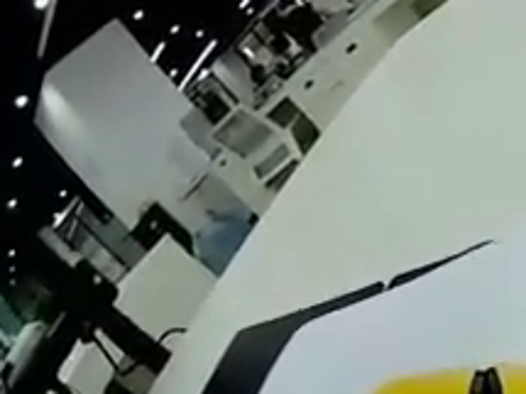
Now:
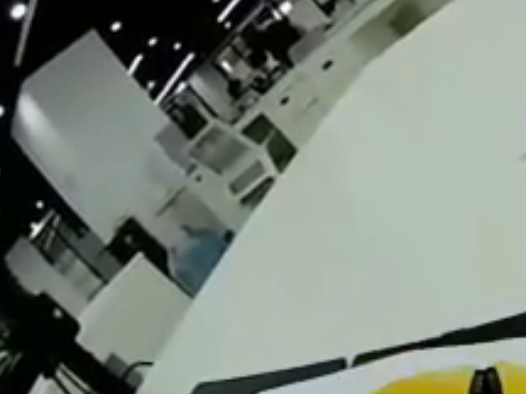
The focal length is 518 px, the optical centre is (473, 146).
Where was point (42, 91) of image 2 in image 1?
[65, 81]
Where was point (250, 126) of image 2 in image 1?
[275, 110]
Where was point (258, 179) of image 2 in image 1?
[282, 162]
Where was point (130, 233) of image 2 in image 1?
[155, 219]
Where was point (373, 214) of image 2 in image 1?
[405, 164]
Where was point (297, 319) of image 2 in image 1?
[336, 257]
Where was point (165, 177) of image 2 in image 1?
[189, 162]
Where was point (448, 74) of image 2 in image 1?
[472, 45]
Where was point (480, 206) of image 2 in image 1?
[501, 146]
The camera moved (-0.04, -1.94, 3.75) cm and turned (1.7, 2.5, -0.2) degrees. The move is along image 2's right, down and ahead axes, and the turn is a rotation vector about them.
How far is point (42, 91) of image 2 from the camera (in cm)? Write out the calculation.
Same point in image 1: (65, 81)
Lens distortion: too large to triangulate
Depth by eye ≈ 338.2 cm
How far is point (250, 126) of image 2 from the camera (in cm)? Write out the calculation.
Same point in image 1: (275, 110)
Lens distortion: too large to triangulate
Depth by eye ≈ 297.6 cm
